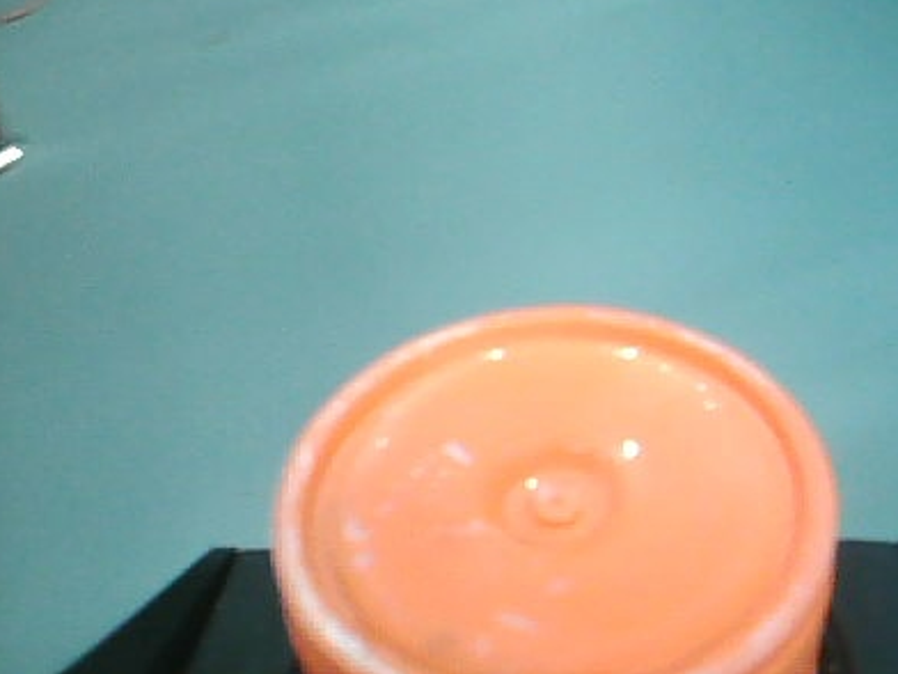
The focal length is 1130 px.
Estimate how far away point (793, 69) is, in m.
1.888
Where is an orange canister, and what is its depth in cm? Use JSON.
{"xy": [557, 523], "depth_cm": 10.1}
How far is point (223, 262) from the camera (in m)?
1.581
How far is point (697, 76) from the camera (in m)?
1.869
